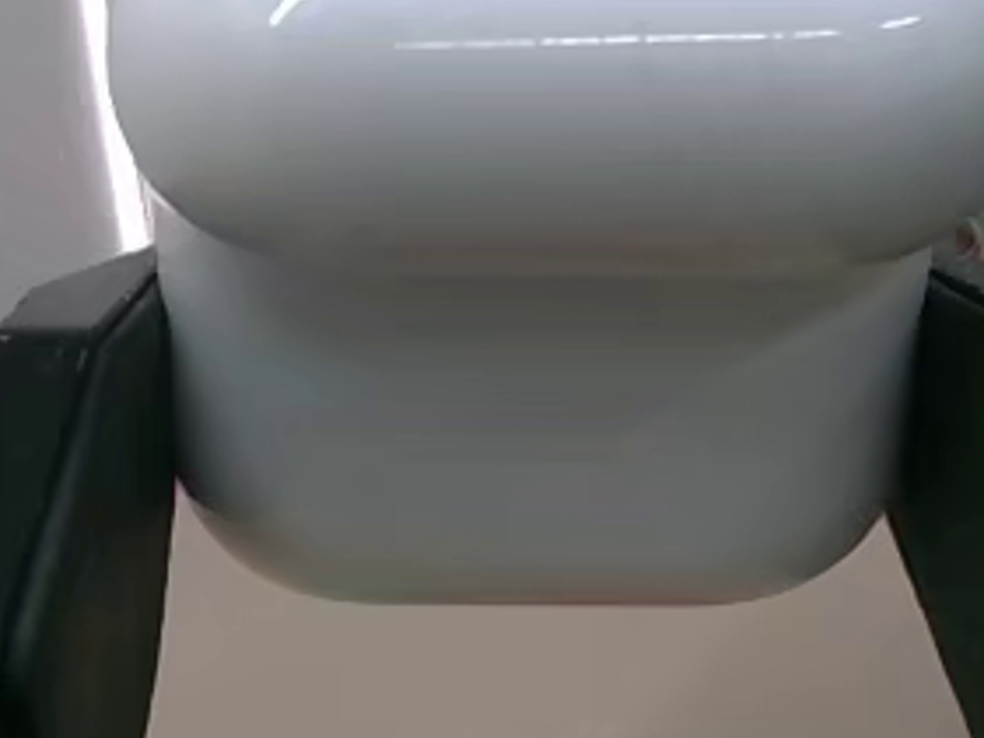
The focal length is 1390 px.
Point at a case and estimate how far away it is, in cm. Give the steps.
Pixel: (572, 236)
Edges: (162, 244), (929, 244)
Span in the image = 929 - 162 = 767 px
True span ≈ 4.4 cm
Depth = focal length * true span / span in the image = 1390 * 4.4 / 767 = 8.0 cm
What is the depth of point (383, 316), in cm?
8.4
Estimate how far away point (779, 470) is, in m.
0.09
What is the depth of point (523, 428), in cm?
8.7
